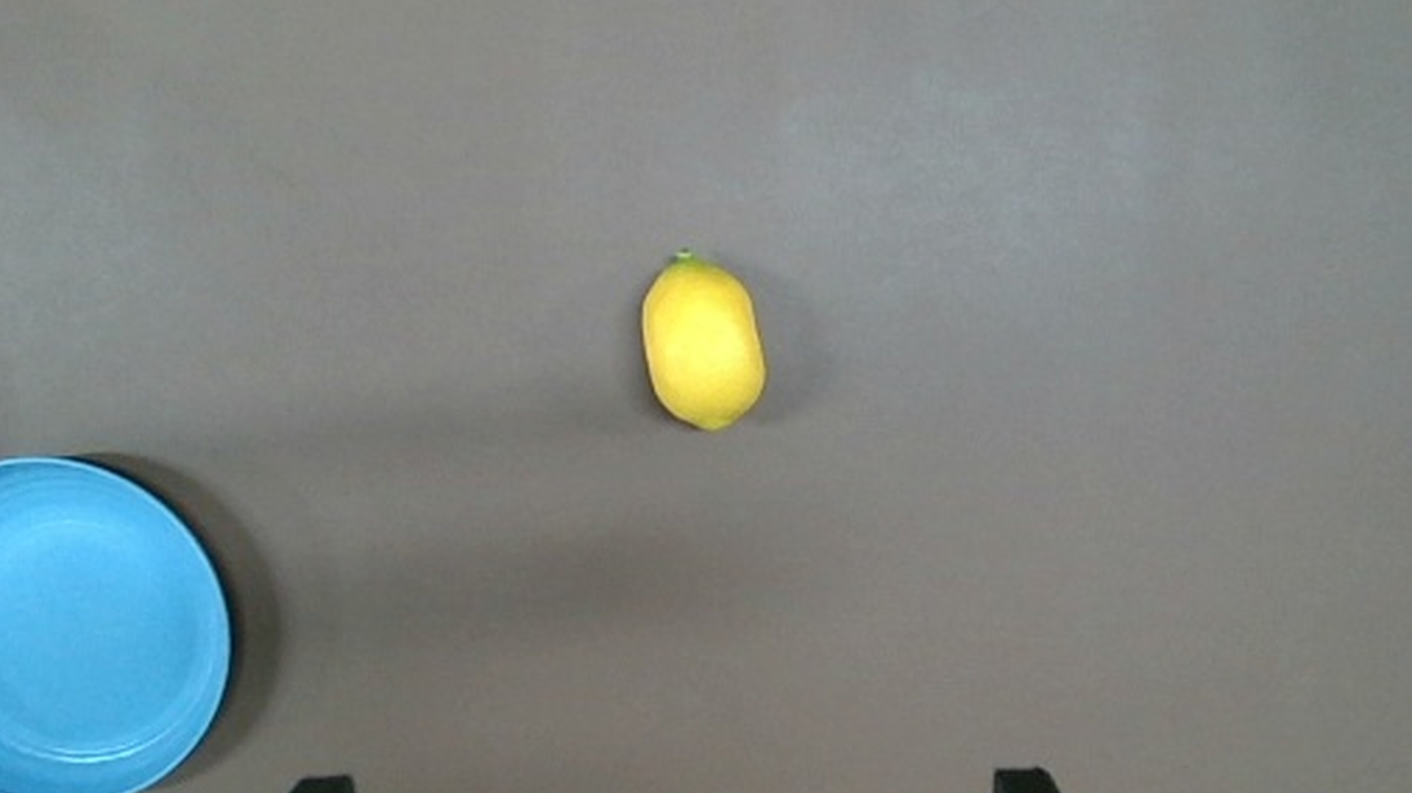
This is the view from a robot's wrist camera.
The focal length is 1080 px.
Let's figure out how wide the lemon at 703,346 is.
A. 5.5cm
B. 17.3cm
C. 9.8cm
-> A
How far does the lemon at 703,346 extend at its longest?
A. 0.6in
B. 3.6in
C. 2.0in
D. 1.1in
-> B
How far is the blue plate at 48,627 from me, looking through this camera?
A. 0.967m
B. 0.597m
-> B
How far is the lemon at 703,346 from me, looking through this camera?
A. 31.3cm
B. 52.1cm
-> B
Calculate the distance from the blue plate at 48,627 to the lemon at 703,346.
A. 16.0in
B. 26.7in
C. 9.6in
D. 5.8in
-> A
